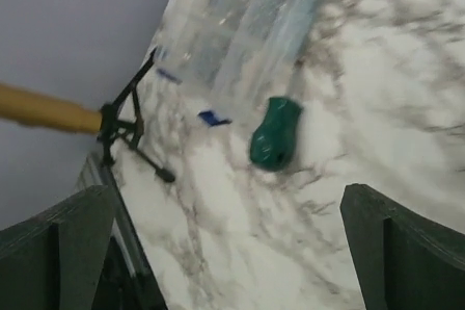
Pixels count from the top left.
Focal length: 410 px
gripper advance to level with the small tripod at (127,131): 27.7 cm
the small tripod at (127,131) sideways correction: left: 14.6 cm
